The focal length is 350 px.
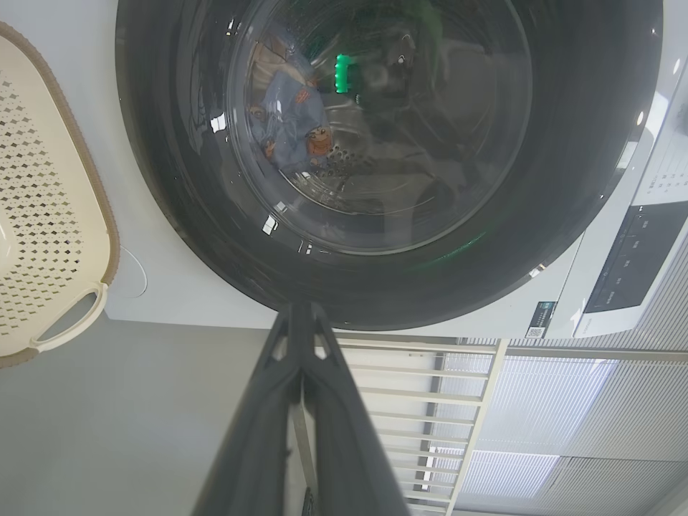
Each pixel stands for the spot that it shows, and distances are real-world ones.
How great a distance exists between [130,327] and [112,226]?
0.971ft

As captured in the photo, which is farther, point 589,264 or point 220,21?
point 589,264

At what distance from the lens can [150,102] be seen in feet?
1.02

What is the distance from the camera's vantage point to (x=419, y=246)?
15.70 inches

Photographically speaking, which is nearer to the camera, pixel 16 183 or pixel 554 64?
pixel 554 64

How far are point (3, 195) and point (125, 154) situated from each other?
16.2 cm

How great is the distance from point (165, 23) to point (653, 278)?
60.1 centimetres

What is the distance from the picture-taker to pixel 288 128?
16.91 inches

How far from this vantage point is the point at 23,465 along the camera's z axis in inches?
15.79

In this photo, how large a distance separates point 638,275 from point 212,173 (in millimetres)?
513

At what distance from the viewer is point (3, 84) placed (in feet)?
1.00

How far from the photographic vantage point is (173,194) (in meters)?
0.35

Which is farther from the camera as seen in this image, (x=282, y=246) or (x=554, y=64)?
(x=282, y=246)

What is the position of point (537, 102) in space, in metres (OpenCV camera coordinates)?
(0.168, -0.135, 0.313)

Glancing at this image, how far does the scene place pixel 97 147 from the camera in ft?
1.23

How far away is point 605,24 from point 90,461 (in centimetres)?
81.7

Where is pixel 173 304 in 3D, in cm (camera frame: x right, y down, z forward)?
(-25.4, 7.1, 50.5)

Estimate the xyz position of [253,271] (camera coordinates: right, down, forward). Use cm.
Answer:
(-10.5, 1.7, 40.2)

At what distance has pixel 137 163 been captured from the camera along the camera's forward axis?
350 mm

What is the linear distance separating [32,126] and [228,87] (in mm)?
220

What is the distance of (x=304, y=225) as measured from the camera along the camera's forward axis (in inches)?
16.77
